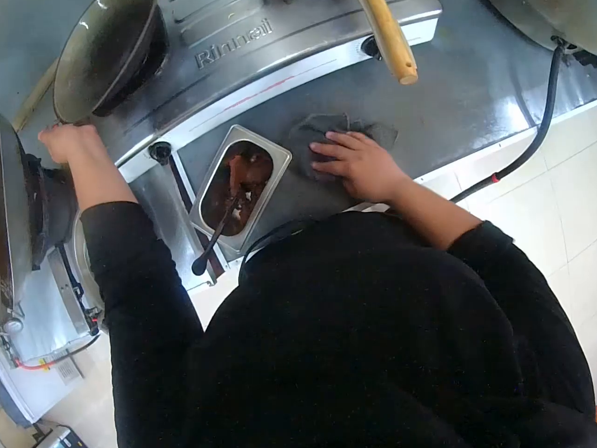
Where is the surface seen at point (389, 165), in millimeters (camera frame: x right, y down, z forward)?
(139, -91, 421)

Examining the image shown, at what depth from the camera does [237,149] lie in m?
0.48

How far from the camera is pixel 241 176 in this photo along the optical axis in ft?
1.58

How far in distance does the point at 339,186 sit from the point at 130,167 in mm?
401

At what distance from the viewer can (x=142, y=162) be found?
50.9cm

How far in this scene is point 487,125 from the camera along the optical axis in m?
0.45

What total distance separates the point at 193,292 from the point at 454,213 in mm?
511

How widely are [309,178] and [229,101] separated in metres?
0.19

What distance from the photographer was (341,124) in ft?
1.58

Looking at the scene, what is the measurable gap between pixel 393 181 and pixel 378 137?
0.365 feet

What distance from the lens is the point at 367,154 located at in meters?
0.43

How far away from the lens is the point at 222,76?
1.312ft

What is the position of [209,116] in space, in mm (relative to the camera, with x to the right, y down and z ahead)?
(-155, -186, 457)

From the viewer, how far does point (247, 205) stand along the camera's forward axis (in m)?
0.54

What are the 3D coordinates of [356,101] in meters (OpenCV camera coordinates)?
(0.102, -0.222, 0.479)

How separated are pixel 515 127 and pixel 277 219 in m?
0.51

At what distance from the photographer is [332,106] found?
1.582ft
